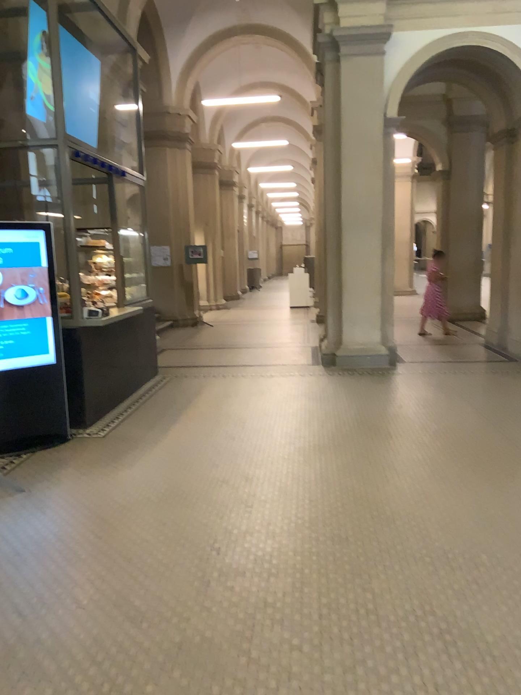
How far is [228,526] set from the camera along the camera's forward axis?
10.6 feet

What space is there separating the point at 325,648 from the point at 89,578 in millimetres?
1190

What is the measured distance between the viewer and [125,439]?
484 cm

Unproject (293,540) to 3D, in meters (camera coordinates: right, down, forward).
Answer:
(0.17, 1.03, 3.05)

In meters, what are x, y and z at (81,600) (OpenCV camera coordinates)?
(-0.80, 1.13, 2.57)

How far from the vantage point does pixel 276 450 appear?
447 centimetres

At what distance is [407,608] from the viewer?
8.00 feet

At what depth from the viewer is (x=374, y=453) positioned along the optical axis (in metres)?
4.32

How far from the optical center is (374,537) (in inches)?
120

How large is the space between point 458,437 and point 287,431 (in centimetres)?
138

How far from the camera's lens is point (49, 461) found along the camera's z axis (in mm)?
4391

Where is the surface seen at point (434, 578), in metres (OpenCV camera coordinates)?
(0.79, 1.07, 2.66)

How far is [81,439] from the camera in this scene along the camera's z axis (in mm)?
4902

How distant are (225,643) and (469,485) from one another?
6.77ft

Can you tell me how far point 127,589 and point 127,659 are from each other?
48 centimetres

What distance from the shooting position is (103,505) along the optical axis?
356 cm

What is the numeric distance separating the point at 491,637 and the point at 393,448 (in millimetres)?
2209
